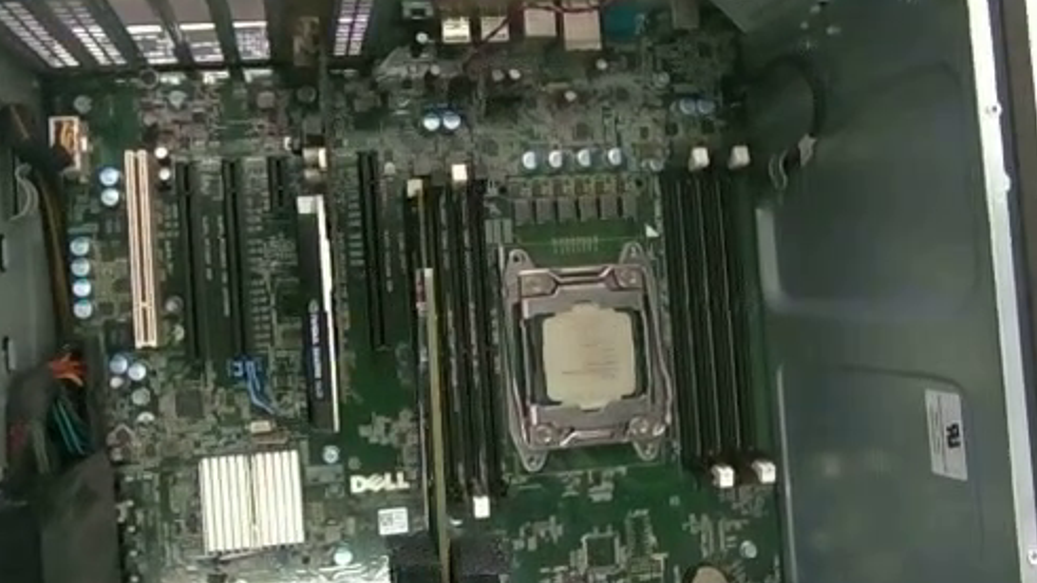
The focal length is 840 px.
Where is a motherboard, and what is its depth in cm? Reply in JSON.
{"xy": [326, 402], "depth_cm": 31.5}
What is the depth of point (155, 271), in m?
0.36
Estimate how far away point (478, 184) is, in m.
0.39
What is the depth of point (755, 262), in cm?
40.6
